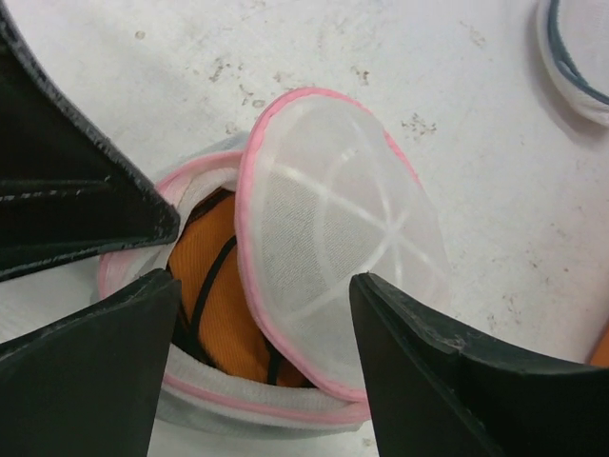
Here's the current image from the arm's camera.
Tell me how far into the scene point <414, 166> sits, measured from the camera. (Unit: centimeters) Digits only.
37.1

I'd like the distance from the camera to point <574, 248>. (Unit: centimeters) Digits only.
43.2

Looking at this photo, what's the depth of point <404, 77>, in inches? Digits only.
15.4

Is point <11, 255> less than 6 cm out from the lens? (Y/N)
N

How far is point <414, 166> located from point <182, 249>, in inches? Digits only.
9.8

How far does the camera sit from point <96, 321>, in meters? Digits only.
0.089

